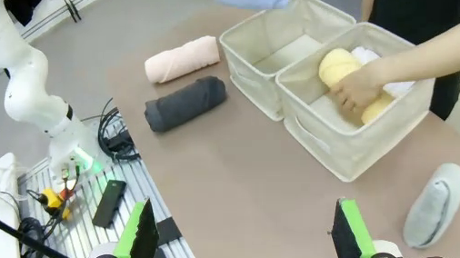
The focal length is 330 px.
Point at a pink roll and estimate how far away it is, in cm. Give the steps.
Pixel: (171, 64)
Edges: (177, 47), (187, 72)
Size in the image = √((187 − 177)² + (72 − 47)²) = 27 px
Actual size ≈ 7.8 cm
Depth = focal length × actual size ÷ size in the image = 330 × 7.8 ÷ 27 = 95.3 cm
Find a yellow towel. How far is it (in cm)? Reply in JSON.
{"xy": [339, 63], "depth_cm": 66.2}
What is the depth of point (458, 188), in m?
0.477
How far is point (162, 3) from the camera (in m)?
3.304
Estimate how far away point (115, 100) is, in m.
0.964
